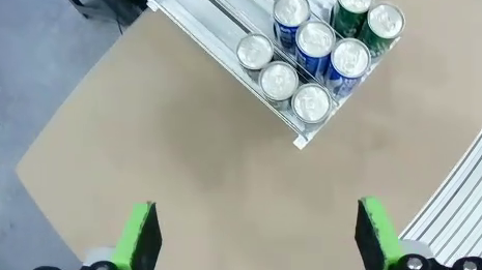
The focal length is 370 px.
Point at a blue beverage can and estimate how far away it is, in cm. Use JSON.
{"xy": [315, 36], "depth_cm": 48.1}
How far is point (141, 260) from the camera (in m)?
0.118
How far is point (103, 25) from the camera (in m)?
1.657
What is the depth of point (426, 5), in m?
0.619
